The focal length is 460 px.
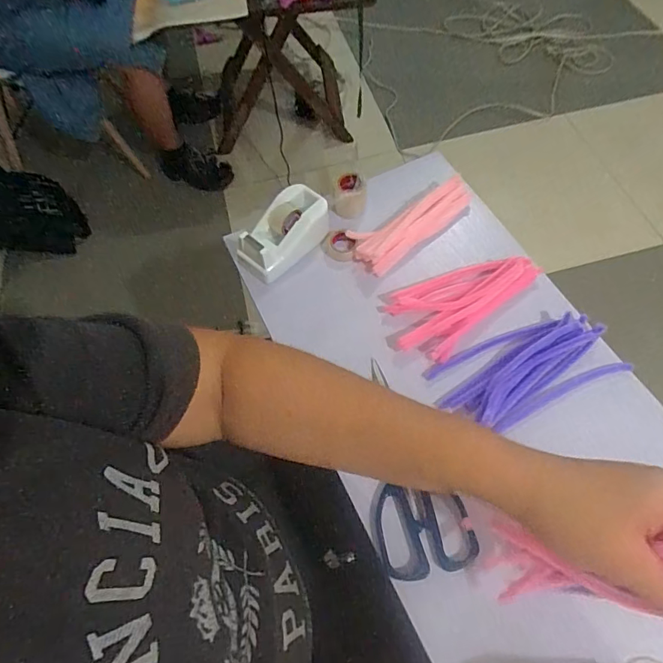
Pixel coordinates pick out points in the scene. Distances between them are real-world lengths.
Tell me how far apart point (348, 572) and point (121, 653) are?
1.080 feet

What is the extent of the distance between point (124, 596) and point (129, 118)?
138.1 cm

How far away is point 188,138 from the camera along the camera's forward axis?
1.46 metres

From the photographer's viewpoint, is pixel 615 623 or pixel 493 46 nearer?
pixel 615 623

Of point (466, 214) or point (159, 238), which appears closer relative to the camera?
point (466, 214)

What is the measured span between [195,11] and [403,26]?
3.619ft

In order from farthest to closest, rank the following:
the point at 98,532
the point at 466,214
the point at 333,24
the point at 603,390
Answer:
the point at 333,24 > the point at 466,214 > the point at 603,390 > the point at 98,532

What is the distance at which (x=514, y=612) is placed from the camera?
33.3 cm

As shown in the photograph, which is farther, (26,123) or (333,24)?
(333,24)

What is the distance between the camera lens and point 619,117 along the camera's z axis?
1.67 meters

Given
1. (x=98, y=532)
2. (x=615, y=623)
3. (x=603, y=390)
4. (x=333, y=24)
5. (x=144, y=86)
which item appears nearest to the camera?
(x=98, y=532)

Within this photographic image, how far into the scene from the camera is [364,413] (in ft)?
0.98

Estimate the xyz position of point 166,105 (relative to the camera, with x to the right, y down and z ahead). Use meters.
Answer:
(-0.463, -0.637, 1.294)

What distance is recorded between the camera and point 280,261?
0.46m

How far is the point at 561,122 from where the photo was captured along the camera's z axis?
160.3 cm

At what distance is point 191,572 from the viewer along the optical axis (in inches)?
10.43

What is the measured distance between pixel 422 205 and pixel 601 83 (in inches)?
64.32

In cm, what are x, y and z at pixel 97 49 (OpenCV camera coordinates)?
(-57.4, -69.3, 113.3)

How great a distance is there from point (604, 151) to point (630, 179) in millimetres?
169

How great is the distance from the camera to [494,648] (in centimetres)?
32.2

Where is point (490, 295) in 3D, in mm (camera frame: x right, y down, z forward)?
(154, -35, 438)

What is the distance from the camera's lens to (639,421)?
39.6 centimetres

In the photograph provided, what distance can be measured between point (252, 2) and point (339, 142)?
54.2 cm
